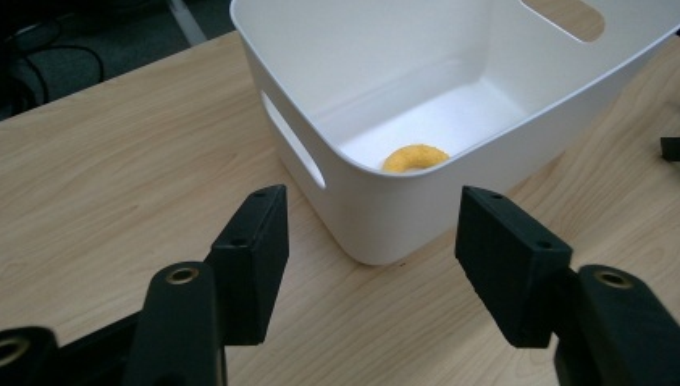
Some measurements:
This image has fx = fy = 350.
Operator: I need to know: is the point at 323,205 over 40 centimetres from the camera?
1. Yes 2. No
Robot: 2.
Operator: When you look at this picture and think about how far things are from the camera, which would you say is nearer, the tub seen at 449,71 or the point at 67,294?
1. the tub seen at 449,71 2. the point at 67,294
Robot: 2.
